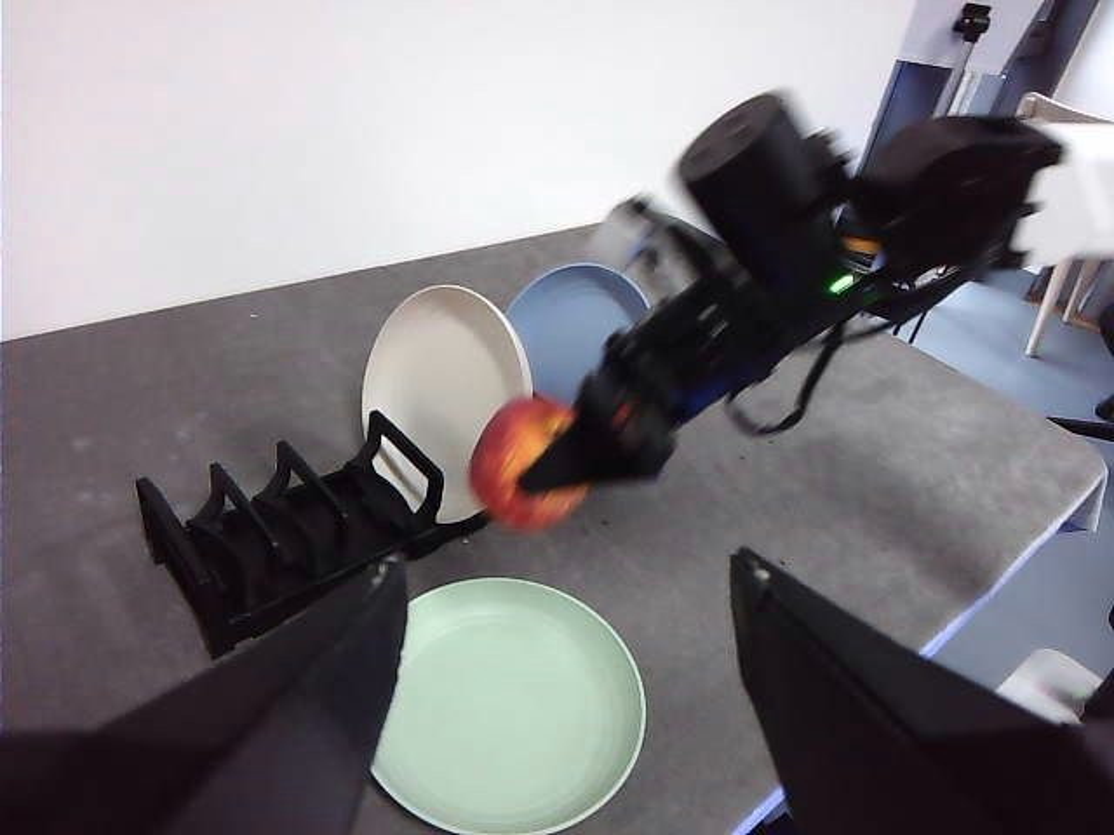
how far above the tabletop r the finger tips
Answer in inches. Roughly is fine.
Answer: I'd estimate 16 inches.
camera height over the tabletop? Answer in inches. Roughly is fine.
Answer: The camera is at 20 inches.
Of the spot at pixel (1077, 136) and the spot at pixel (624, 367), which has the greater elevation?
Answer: The spot at pixel (1077, 136) is higher.
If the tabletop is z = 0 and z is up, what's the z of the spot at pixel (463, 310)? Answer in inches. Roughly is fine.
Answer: Its height is 7 inches.
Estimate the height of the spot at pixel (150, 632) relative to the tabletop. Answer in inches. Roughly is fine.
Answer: Its height is 0 inches.
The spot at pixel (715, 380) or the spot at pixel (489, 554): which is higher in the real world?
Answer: It's the spot at pixel (715, 380).
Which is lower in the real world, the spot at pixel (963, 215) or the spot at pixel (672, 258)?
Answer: The spot at pixel (672, 258) is lower.
